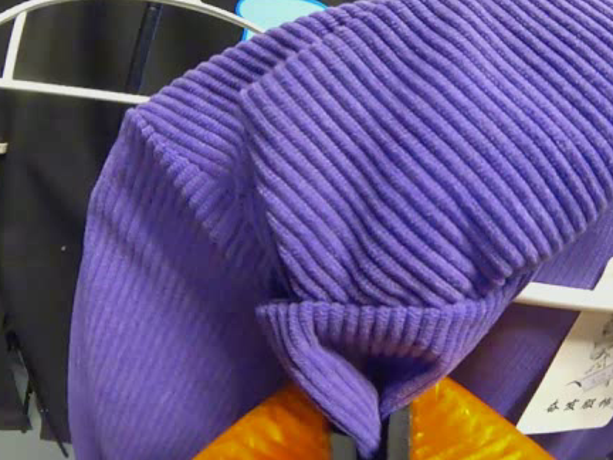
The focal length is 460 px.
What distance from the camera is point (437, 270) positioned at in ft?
0.24

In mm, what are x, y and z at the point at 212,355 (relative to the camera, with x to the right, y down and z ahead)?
(-25, 38, 115)

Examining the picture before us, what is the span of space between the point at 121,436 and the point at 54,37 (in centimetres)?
96.4

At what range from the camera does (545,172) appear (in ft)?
0.22

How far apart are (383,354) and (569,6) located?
0.285ft

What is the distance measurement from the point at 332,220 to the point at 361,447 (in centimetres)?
6.2

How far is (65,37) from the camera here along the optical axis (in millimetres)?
769

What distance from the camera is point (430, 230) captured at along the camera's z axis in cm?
7.4

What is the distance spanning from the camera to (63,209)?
2.744 ft

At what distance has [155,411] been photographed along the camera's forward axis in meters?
0.11

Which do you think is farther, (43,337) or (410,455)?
(43,337)

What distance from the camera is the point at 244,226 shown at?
0.316 ft

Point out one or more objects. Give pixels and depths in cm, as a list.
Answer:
- purple sweater (368,199): 7.8 cm

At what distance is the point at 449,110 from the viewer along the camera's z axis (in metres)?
0.07

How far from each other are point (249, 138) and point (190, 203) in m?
0.02

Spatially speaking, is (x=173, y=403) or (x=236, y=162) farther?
(x=173, y=403)

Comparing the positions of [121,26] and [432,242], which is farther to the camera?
[121,26]

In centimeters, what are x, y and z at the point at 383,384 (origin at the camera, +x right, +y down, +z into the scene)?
(1.6, 4.1, 9.9)
